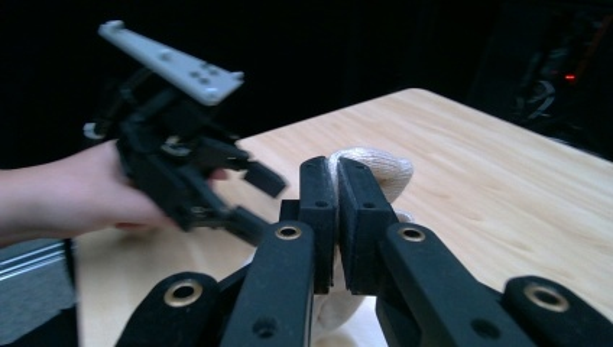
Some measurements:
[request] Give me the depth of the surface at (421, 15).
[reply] About 130.5 centimeters
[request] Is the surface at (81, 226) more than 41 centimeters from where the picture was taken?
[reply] No
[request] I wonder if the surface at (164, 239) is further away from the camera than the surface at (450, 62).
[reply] No
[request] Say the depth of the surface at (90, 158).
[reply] About 22.8 centimeters
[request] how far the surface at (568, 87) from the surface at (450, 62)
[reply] About 72.6 centimeters
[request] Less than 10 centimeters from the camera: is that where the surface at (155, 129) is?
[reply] No
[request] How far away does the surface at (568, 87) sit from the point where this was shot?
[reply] About 159.2 centimeters
